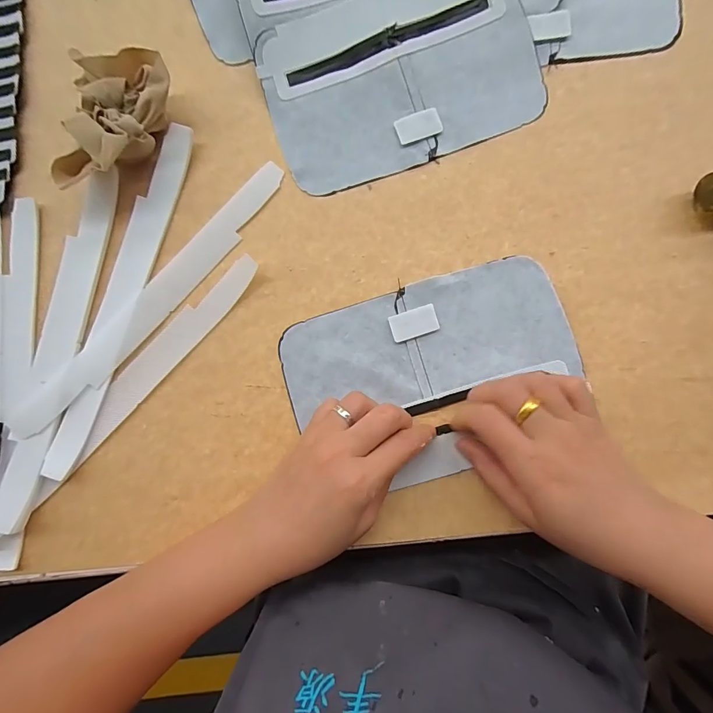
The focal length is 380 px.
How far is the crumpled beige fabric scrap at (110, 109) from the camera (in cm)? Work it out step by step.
Edge pixels: (72, 49), (72, 184)
Real size ≈ 9.4 cm
Size in pixels = 184 - 49 = 135 px
Distance from the camera = focal length * real size / size in pixels = 380 * 9.4 / 135 = 26.5 cm
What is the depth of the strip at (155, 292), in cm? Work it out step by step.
Edge pixels: (15, 437), (283, 173)
Real size ≈ 27.1 cm
Size in pixels = sqrt((283 - 15)^2 + (437 - 173)^2) = 376 px
Distance from the camera = focal length * real size / size in pixels = 380 * 27.1 / 376 = 27.4 cm
